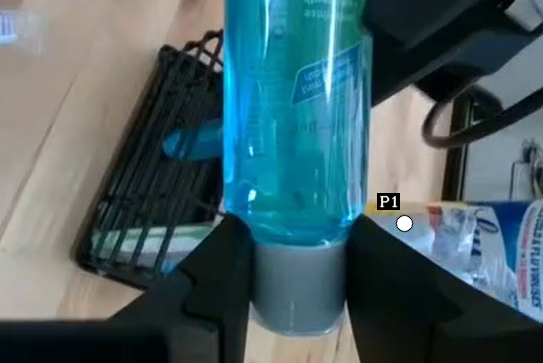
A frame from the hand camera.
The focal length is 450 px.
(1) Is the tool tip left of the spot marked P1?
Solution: Yes
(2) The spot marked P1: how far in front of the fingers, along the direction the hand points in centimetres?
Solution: The spot marked P1 is 21.7 centimetres ahead.
